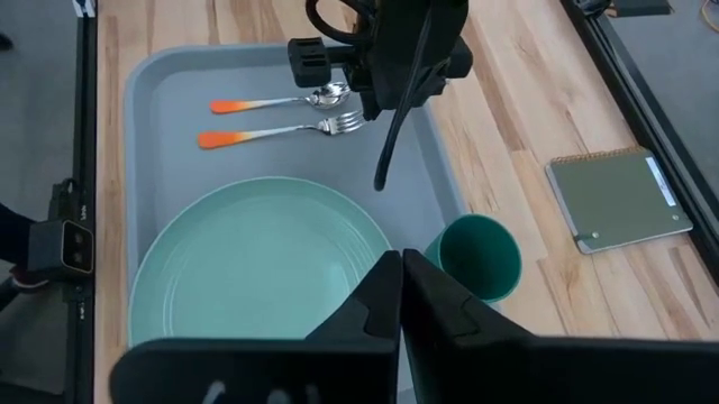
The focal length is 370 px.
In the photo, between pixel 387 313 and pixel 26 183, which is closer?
pixel 387 313

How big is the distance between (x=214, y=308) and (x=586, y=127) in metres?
0.572

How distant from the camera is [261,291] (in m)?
0.372

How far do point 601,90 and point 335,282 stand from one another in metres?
0.536

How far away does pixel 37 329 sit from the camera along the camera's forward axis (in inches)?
40.31

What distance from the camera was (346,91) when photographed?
49.1cm

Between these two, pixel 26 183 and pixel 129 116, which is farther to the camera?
pixel 26 183

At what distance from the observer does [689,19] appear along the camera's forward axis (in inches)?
84.87

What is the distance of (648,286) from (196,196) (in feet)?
1.880

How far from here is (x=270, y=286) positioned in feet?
1.229

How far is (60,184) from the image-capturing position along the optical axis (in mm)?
353

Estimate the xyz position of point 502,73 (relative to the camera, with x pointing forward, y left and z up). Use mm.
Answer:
(560, -218, 204)

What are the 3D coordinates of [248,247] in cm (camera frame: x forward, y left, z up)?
(38.1, 12.2, -4.7)

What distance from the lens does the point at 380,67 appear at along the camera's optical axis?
0.276m

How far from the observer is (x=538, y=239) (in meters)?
0.460

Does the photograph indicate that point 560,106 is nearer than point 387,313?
No

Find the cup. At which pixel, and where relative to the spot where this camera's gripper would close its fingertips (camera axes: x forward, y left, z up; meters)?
(478, 258), offset (0.262, -0.108, -0.039)

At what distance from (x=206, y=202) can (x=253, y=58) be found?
8.79 inches
